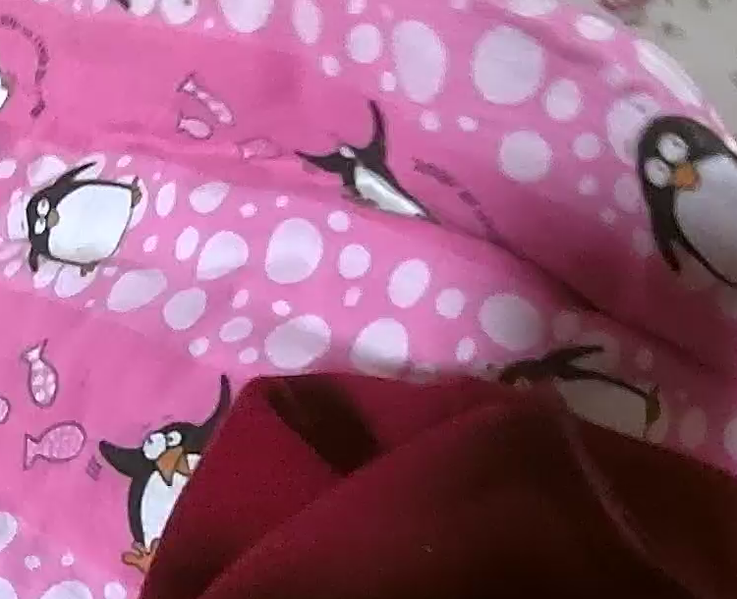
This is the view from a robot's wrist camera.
400 mm — is the surface at (510, 214) closer than that to the camera? (yes/no)
Yes.
How far would I have to move to get from the surface at (624, 157) to the surface at (254, 230) in a straight line? In mm, please. Leave out the unit.
120
depth check: the surface at (270, 447) vs the surface at (254, 230), which is farther
surface at (254, 230)
Could you check if the surface at (218, 312) is closer to the camera than 240 mm? (yes/no)
Yes.
Which of the surface at (92, 353) and the surface at (624, 157) is at the front, depth-wise?
surface at (624, 157)
What's the range from the camera to the surface at (401, 329)? In mm, please. Leave out the unit.
186
How far off is the surface at (510, 214) from the surface at (218, 312)? In mm, please. Leave out the unit.
95
